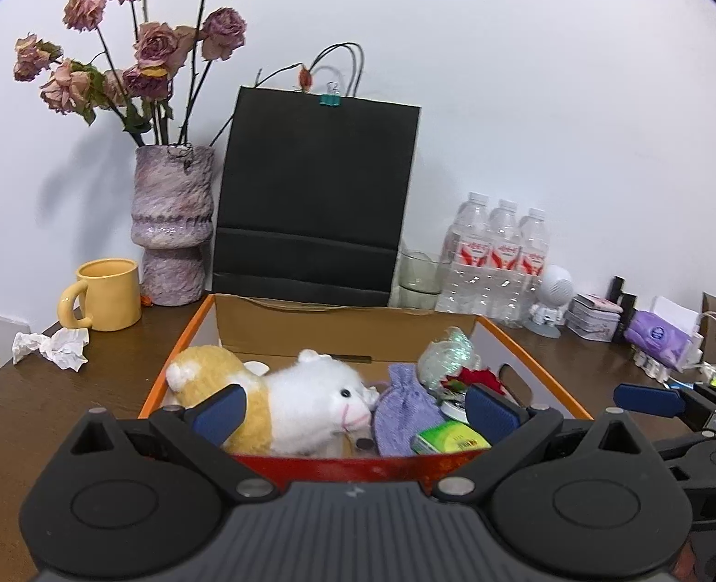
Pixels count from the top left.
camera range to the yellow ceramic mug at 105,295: 35.1 centimetres
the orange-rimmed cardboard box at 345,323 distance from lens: 39.4 centimetres
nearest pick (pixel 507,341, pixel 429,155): pixel 507,341
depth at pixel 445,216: 58.1 centimetres
